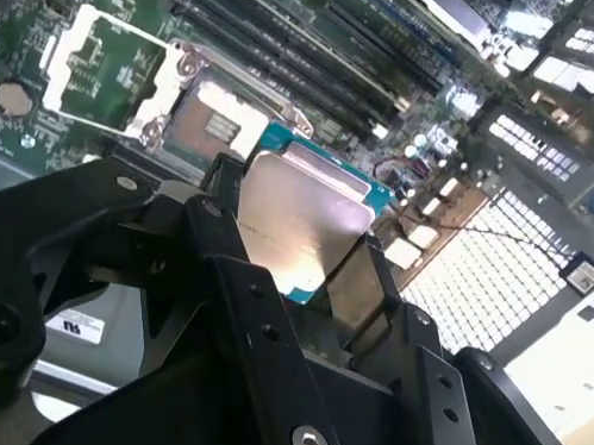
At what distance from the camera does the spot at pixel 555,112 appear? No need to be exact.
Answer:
Estimated at 27cm.
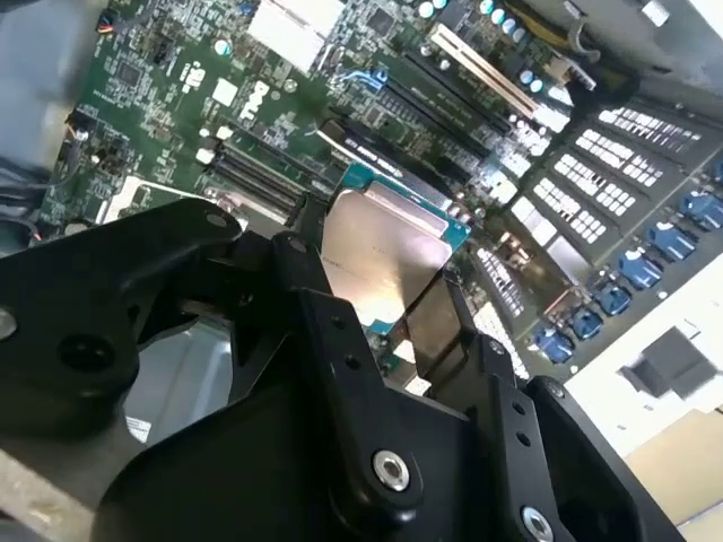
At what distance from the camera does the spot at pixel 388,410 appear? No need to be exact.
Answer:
Estimated at 7cm.
